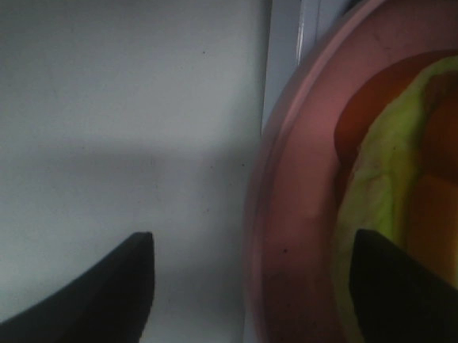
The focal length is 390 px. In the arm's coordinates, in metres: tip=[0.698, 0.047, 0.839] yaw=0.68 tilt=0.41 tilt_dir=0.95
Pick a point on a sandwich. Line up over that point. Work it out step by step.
Sandwich: at (420, 181)
Going straight down, the gripper lands at: (179, 174)
Offset right in the image ≈ 0.081 m
Offset up in the image ≈ 0.010 m
Image right, in the arm's axes = (cos(yaw), sin(yaw)) = (cos(0.68), sin(0.68)) = (0.778, 0.629)
Image up, in the arm's axes = (-sin(yaw), cos(yaw)) = (-0.629, 0.778)
Move = offset right × image right + offset up × image up = 0.081 × (0.778, 0.629) + 0.010 × (-0.629, 0.778) = (0.057, 0.059) m
Goal = tip + move = (0.698, 0.047) + (0.057, 0.059) = (0.755, 0.106) m
Length of the move = √(0.057² + 0.059²) = 0.082 m
Lined up already (within 0.02 m)? 0.082 ≥ 0.02, so no
